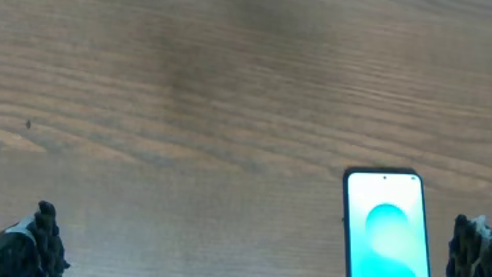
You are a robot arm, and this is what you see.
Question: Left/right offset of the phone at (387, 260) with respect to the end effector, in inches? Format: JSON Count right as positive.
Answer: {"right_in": 4.3}

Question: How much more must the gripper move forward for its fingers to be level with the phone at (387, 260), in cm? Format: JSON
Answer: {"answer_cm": 19.9}

